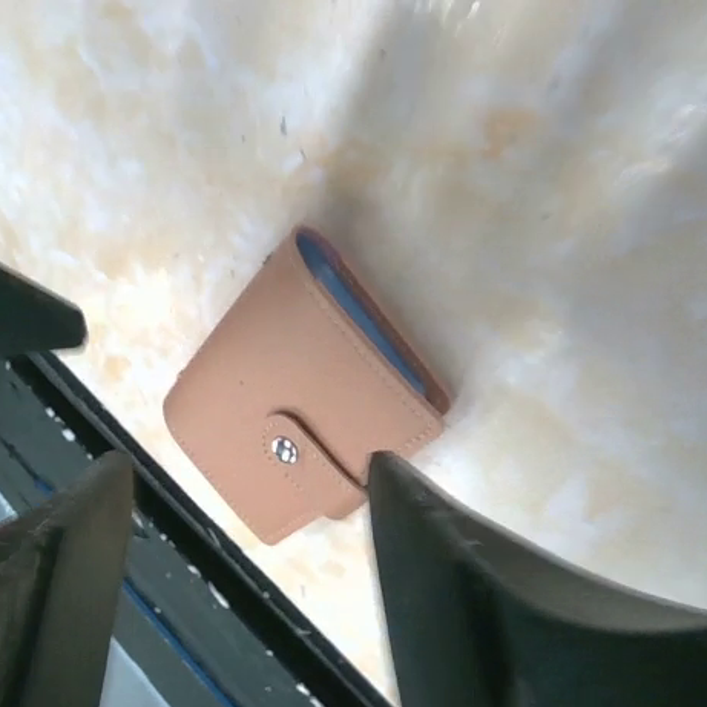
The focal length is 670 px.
The straight-line distance between the gripper tips and the card holder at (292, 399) is seven centimetres.
